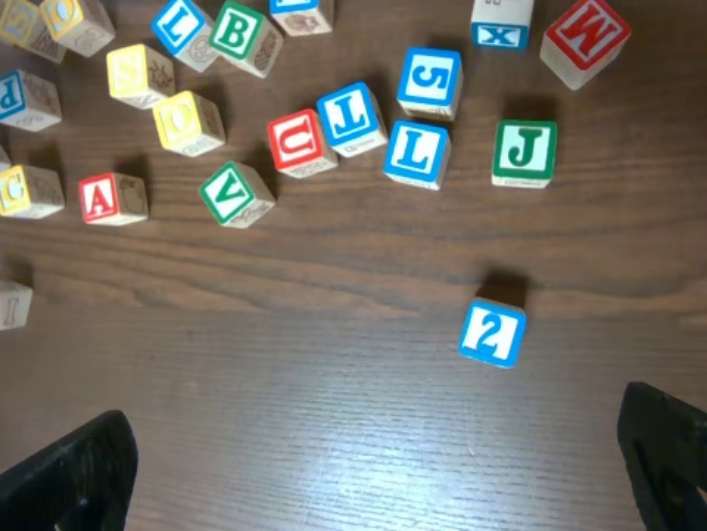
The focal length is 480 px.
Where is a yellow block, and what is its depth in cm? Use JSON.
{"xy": [9, 185], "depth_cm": 33.6}
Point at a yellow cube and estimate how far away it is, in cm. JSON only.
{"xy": [186, 115], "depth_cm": 29.8}
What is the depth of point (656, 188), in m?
0.256
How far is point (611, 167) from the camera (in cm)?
26.2
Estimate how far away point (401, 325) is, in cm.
29.4
